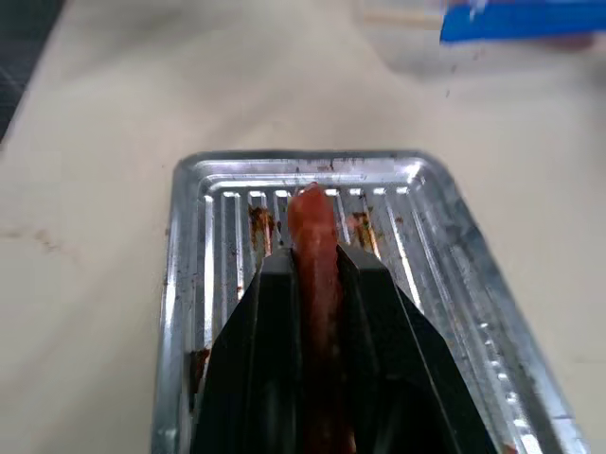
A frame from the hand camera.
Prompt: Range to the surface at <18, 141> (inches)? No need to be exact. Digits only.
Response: 7

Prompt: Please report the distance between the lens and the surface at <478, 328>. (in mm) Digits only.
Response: 145

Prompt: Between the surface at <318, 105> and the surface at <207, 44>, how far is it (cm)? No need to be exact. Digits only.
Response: 9

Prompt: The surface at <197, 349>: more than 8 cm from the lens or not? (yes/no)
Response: Yes

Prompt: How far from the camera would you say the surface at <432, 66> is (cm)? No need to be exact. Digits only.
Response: 26

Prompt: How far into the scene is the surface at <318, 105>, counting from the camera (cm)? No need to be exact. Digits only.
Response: 22

